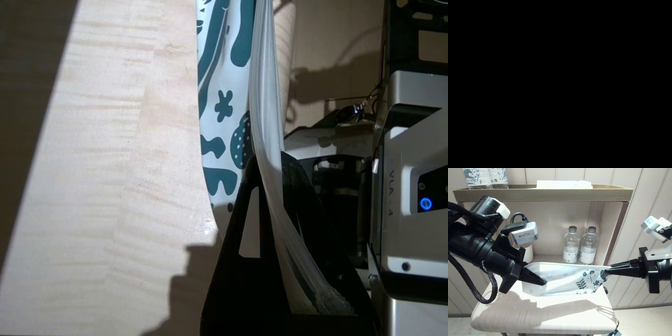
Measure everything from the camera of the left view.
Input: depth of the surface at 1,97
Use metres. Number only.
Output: 0.288
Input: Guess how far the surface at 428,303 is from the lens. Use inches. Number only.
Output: 14.8
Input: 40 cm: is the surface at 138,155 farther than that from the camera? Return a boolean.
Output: false
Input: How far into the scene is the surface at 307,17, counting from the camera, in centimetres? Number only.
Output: 118.9
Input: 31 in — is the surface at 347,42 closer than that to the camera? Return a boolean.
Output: false
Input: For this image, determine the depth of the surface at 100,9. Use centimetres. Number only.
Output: 30.8
